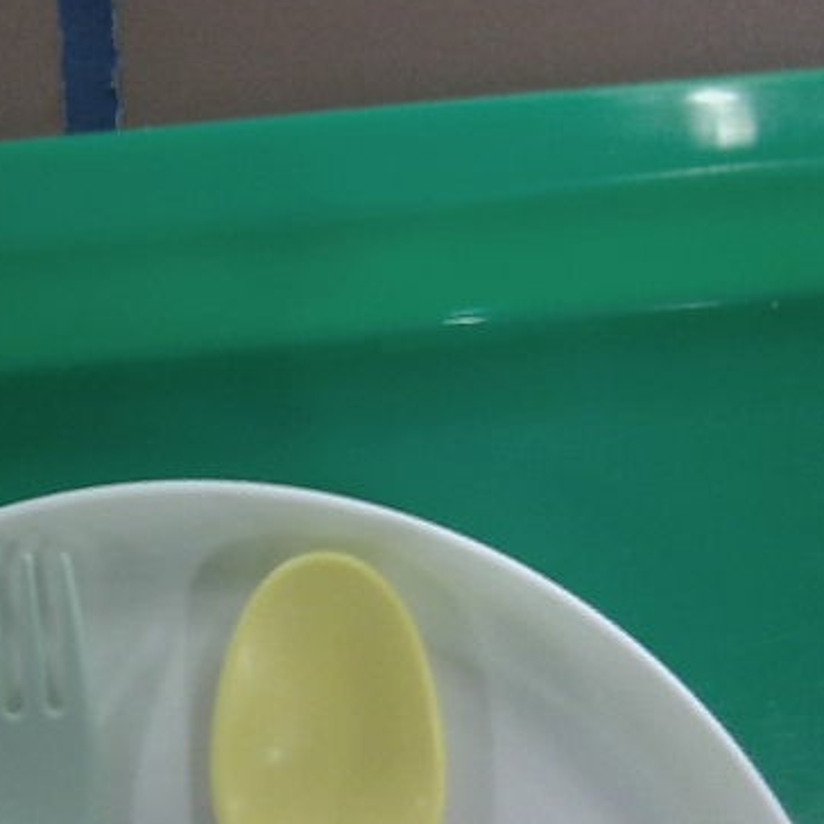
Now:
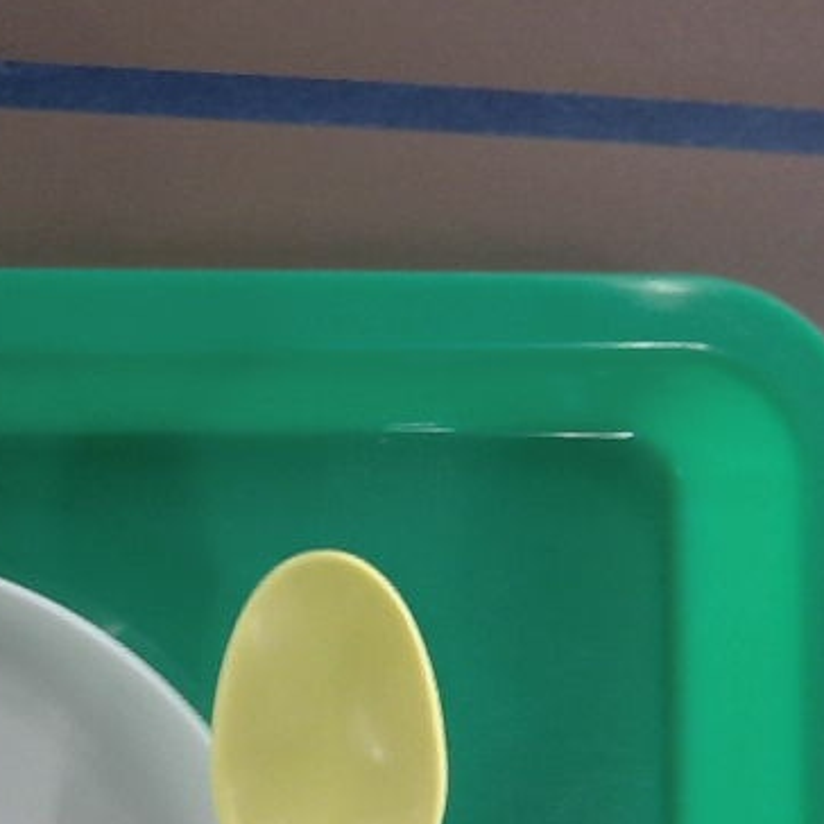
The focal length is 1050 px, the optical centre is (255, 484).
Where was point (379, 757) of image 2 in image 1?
moved
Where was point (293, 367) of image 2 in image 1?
[699, 194]
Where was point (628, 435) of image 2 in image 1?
out of view
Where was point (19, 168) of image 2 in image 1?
[275, 19]
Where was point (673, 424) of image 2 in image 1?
out of view
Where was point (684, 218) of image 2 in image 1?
out of view
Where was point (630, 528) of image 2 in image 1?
out of view
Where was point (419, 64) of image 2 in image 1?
out of view
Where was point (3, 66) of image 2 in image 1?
out of view
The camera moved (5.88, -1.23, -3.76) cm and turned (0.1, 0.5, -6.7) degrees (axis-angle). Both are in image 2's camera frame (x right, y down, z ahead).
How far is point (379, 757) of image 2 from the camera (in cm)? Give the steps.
In image 1: it moved, so can't triangulate
Estimated depth ~ 14.8 cm
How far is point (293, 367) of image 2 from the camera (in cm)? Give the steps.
In image 1: (699, 194)
Lens distortion: small
Without the rotation = (699, 194) rotated by (-0.1, -0.5, 6.7) degrees = (719, 250)
Shift in x = 719 - 293 = 426 px
Pixels from centre = 719 - 255 = 464 px
Depth = (focal length * move right - pixels from centre * move ahead) / shift = (1050 * 5.88 - 464 * (-3.76)) / 426 = (6174 - (-1744.64)) / 426 = 7918.64 / 426 = 18.6 cm
